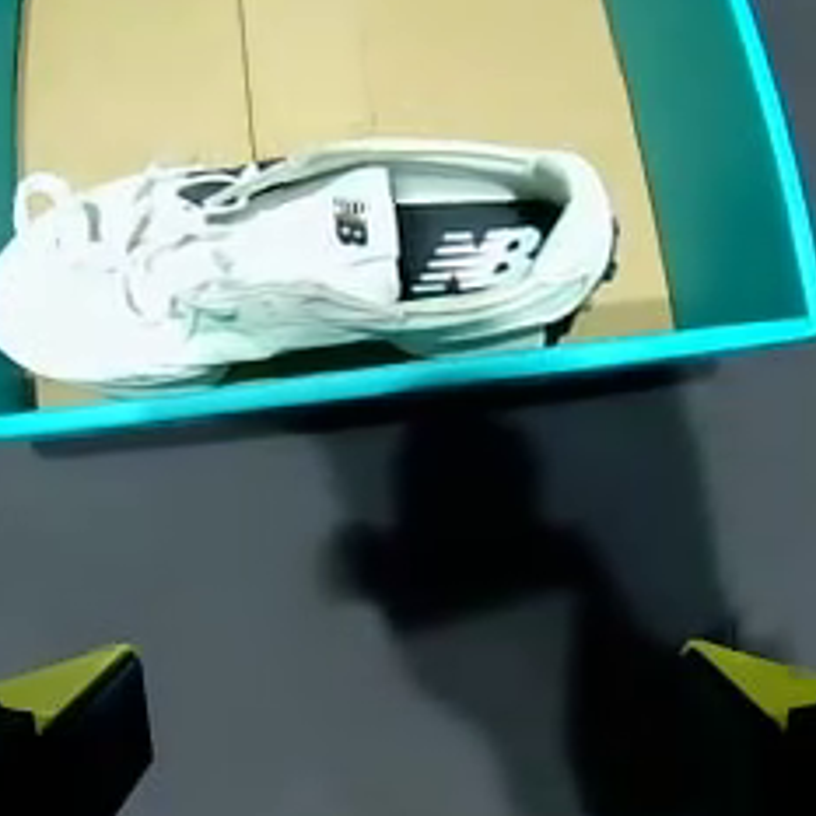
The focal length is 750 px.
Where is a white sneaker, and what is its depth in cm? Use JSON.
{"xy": [295, 257], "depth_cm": 27.5}
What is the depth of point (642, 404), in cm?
38.5
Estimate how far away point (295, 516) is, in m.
0.38
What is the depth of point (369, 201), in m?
0.27
